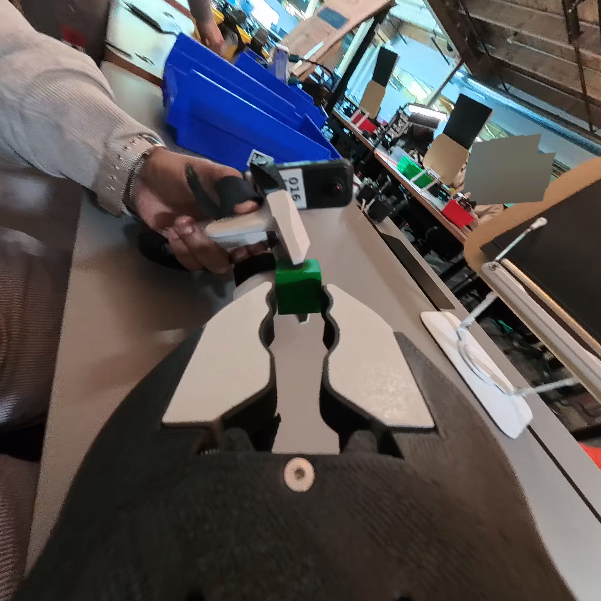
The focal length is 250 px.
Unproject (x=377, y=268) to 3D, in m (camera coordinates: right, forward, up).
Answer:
(0.154, 0.505, 0.064)

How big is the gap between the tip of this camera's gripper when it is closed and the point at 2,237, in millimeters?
332

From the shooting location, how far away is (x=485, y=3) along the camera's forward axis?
4.753 m

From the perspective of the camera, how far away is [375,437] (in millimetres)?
62

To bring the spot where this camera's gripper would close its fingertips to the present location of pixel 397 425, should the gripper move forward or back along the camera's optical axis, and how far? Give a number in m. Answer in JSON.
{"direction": "back", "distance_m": 0.082}

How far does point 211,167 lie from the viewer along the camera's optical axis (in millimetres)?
195

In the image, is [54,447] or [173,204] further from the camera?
[173,204]

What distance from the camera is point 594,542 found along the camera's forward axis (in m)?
0.317

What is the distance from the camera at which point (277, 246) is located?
20.8cm

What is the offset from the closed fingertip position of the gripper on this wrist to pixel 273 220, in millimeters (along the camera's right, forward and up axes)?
(-16, 5, 41)

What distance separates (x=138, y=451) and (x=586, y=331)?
0.455 metres

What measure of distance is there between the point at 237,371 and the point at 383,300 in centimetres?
38.8

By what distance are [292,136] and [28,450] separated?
523mm

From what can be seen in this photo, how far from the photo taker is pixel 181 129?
371 mm

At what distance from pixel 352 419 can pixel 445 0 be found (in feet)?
26.610

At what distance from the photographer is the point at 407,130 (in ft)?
9.192

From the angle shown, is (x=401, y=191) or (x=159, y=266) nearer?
(x=159, y=266)

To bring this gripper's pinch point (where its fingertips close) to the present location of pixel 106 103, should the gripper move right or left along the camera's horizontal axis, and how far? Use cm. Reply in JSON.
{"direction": "left", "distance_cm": 16.0}

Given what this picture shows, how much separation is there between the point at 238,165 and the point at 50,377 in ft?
1.285

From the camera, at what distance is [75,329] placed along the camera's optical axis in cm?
16.6

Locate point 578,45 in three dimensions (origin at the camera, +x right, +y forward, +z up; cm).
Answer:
(410.3, 372.0, 375.7)

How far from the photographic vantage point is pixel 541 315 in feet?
1.051

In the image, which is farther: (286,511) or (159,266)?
(159,266)

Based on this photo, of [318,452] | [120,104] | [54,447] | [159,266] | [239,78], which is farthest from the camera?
[239,78]

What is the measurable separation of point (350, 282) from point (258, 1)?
6348 millimetres

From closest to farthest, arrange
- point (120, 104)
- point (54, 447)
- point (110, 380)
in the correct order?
point (54, 447)
point (110, 380)
point (120, 104)

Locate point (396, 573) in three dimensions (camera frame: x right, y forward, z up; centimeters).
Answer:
(1.5, 3.9, -4.3)
